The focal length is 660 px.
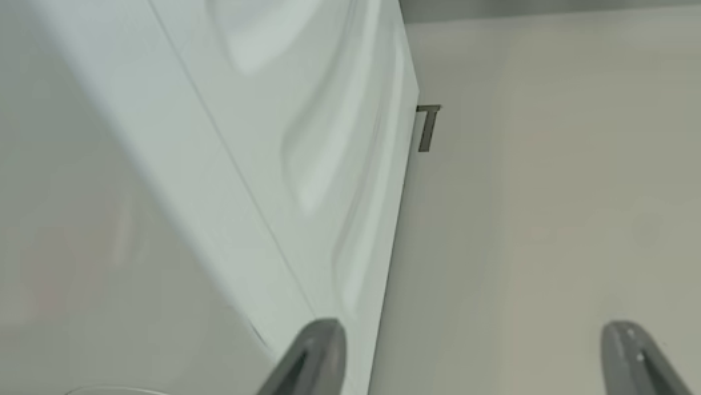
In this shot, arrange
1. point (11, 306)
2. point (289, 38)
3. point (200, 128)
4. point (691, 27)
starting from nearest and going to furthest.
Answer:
point (200, 128)
point (11, 306)
point (289, 38)
point (691, 27)

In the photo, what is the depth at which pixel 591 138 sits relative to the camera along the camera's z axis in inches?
24.43

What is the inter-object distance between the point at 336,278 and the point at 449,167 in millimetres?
261

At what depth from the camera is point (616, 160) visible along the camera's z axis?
1.933 feet

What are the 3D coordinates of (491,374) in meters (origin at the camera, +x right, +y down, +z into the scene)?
(0.101, 0.128, 0.457)

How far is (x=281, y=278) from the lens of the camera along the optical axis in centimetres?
33.6

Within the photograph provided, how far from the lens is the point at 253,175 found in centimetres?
31.7

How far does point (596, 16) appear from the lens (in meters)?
0.78

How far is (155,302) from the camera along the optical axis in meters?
0.30

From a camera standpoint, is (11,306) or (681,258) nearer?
(11,306)

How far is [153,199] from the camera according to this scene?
0.825 ft

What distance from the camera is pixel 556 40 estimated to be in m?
0.76

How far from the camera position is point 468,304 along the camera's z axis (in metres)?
0.51

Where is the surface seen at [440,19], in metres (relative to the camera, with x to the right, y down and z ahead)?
(0.114, -0.222, 0.851)

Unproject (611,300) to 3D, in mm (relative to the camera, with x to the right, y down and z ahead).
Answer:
(198, 78, 477)

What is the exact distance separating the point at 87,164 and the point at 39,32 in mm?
50

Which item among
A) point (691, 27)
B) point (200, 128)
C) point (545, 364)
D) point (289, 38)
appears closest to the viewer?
point (200, 128)

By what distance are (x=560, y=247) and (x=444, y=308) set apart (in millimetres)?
112

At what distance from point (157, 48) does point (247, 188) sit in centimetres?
7.8

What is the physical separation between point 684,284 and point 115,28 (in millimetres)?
423

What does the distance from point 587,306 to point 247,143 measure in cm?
30.0

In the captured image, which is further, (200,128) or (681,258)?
(681,258)

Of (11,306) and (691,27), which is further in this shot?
(691,27)
